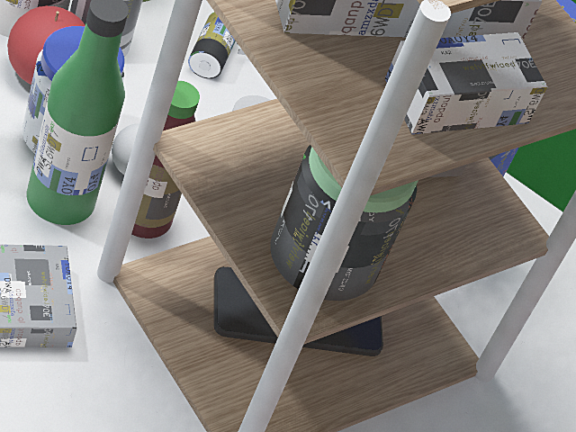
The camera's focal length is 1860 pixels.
If I'm looking through this camera, how far away is the box at (475, 85)?
Options: 0.3 metres | 0.2 metres | 0.6 metres | 1.2 metres

1.2 metres

is the battery at (211, 49) nearer to camera compared to the bottle at (80, 121)
Options: Yes | No

No

How far away does the surface at (424, 256) sit from the point where this was shot?
Options: 1.4 metres | 2.0 metres | 2.9 metres | 1.0 metres

1.4 metres

How far is the battery at (211, 49) located from the bottle at (80, 121)?
Options: 0.3 metres | 0.1 metres

0.3 metres

Identify the one closer to the camera: the surface at (498, 83) or the surface at (373, 322).
Options: the surface at (498, 83) | the surface at (373, 322)

the surface at (498, 83)

How far apart are the surface at (564, 298) and the surface at (498, 83) in real space, point to point?
Options: 0.2 metres | 0.3 metres | 0.5 metres

0.5 metres

What's the distance from my viewpoint to the surface at (253, 410)?
Options: 2.3 metres | 1.4 metres

1.4 metres

